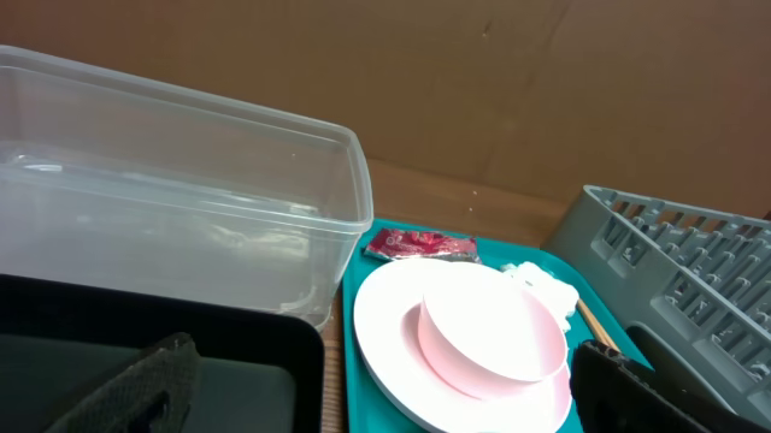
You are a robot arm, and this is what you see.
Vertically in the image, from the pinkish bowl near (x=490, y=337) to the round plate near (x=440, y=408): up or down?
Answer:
Down.
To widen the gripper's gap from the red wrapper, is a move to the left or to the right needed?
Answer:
Left.
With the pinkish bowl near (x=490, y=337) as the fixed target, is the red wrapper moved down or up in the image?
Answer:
Down.
